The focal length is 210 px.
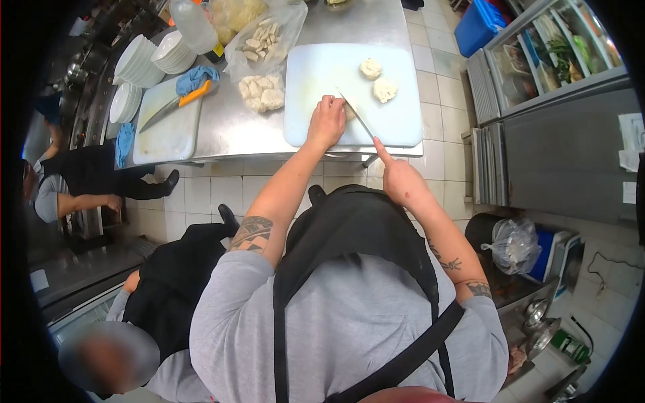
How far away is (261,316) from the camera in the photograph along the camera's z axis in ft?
0.549

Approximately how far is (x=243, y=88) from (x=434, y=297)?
2.047ft

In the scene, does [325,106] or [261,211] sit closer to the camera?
[261,211]

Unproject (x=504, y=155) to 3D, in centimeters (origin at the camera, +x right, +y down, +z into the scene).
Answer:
(97.1, -25.0, 88.8)

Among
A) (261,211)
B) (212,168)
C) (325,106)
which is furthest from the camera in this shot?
(212,168)

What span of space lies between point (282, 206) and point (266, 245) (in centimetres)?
8.9

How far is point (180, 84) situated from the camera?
18.61 inches

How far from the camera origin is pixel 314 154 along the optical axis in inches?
18.39

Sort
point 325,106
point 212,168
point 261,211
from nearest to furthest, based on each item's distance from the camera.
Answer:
point 261,211, point 325,106, point 212,168

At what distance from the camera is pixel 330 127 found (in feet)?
1.549

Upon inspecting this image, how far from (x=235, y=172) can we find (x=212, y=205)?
31.6 centimetres

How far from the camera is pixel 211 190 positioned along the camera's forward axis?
135.5cm

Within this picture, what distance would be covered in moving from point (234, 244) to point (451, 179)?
1.461 meters

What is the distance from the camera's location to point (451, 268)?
34.0 centimetres

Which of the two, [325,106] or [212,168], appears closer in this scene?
[325,106]

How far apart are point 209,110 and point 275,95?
245mm

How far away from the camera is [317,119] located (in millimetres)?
485

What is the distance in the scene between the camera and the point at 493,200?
41.03 inches

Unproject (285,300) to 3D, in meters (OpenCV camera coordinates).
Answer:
(-0.053, 0.102, 0.187)

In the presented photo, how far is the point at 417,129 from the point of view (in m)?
0.533

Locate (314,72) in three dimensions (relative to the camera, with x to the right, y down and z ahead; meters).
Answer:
(-0.067, -0.363, 0.512)

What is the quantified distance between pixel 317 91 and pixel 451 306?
57.4 centimetres
